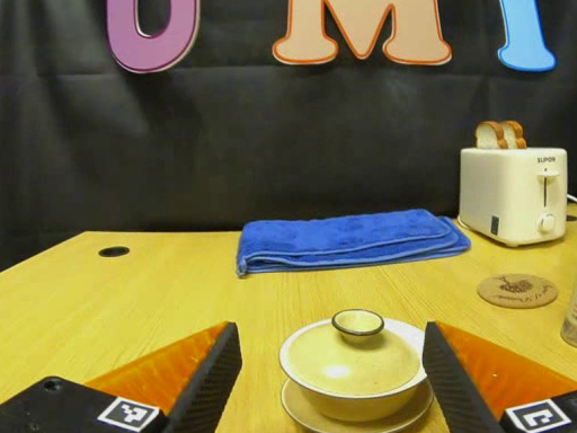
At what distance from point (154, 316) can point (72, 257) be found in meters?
0.276

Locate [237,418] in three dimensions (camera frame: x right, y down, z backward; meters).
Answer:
(-0.036, 0.143, -0.190)

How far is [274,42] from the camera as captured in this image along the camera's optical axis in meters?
0.563

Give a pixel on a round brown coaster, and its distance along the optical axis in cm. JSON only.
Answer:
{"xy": [517, 290], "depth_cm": 31.3}

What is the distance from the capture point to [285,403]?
0.186 m

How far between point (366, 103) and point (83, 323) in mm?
577

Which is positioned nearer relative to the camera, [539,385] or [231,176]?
[539,385]

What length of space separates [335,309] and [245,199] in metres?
0.360

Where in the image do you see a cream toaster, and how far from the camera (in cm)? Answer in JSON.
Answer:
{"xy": [513, 191], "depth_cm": 43.3}

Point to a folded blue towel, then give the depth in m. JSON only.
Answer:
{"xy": [347, 239], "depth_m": 0.529}

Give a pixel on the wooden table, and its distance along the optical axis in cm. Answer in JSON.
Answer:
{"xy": [65, 301], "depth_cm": 35.0}

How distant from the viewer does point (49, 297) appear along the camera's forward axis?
1.161 ft

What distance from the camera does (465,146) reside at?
61.8 centimetres

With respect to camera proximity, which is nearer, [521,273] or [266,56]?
[521,273]

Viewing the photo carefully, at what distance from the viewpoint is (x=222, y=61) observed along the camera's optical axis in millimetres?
578

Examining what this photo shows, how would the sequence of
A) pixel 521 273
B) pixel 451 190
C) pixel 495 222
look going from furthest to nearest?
pixel 451 190, pixel 495 222, pixel 521 273

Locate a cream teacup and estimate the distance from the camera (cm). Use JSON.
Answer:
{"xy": [354, 383], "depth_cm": 14.8}

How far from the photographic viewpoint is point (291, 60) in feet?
1.878

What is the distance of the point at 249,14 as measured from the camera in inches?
21.56

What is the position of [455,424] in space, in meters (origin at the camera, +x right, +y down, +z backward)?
(0.049, 0.078, -0.087)

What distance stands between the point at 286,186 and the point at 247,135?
12.5cm

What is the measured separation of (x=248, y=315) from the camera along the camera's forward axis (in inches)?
13.59
